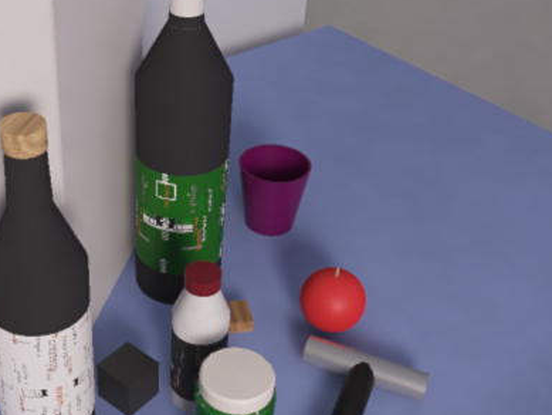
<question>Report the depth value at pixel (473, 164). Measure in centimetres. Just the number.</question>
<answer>111.9</answer>
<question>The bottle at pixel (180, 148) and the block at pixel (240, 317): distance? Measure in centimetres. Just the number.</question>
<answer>18.4</answer>
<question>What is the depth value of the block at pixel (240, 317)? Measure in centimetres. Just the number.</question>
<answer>82.3</answer>
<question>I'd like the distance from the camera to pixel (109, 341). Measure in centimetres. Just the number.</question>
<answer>79.7</answer>
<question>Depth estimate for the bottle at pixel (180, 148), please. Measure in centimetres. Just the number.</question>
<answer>74.1</answer>
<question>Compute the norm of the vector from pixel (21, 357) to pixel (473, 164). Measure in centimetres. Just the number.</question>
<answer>69.6</answer>
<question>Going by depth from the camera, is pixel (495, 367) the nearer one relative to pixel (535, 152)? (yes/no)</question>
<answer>yes</answer>
